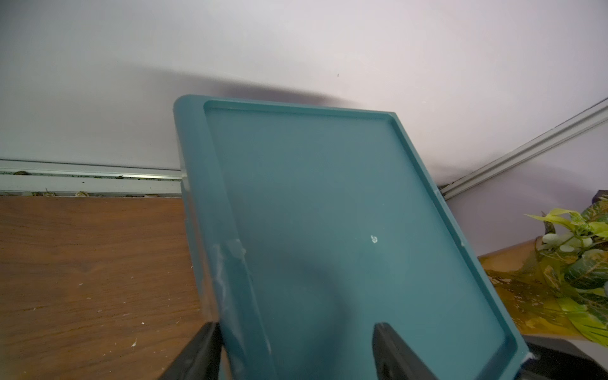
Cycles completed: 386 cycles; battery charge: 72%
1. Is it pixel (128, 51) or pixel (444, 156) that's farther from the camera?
Pixel (444, 156) is deeper.
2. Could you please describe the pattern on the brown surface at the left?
It has a wood-grain pattern.
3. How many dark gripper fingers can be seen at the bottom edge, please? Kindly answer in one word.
Two
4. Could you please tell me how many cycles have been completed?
386 cycles have been completed.
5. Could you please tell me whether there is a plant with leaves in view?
Yes, there is a leafy plant at the right side.
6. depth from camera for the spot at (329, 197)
I'd say 142 millimeters.
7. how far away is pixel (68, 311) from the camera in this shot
That's 217 millimeters.
